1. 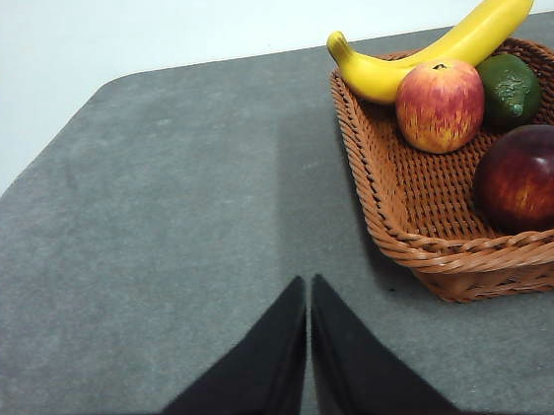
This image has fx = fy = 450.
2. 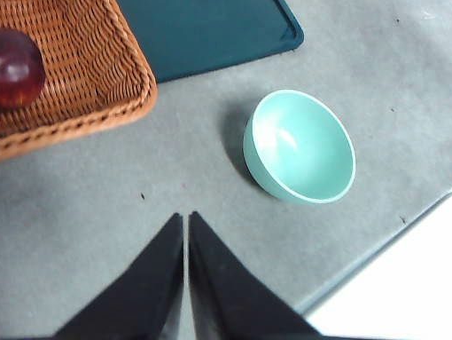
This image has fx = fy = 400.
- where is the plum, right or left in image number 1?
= right
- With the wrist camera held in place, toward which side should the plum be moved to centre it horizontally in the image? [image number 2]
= right
